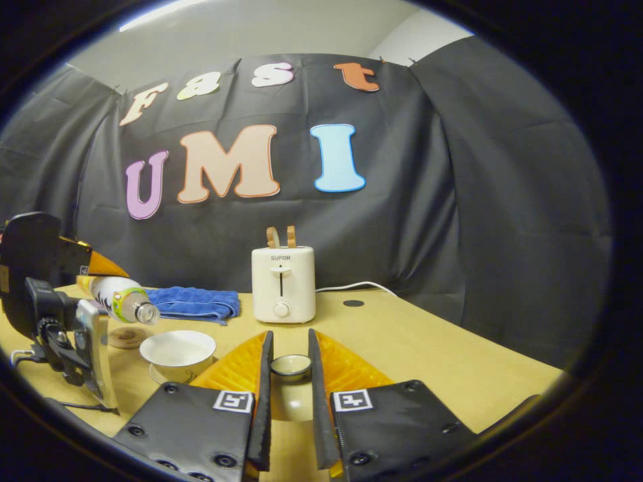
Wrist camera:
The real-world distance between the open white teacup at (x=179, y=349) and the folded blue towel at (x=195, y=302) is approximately 0.29 m.
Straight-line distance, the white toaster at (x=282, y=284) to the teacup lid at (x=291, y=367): 0.32 m.
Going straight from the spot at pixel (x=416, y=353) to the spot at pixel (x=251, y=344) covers 0.29 m.
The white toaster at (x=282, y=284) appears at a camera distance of 0.42 m.
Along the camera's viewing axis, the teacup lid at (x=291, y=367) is 0.11 m out.
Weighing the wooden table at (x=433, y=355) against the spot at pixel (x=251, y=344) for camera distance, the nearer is the spot at pixel (x=251, y=344).
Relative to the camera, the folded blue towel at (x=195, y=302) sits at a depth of 0.43 m.
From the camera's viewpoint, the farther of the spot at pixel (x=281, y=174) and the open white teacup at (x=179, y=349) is the spot at pixel (x=281, y=174).
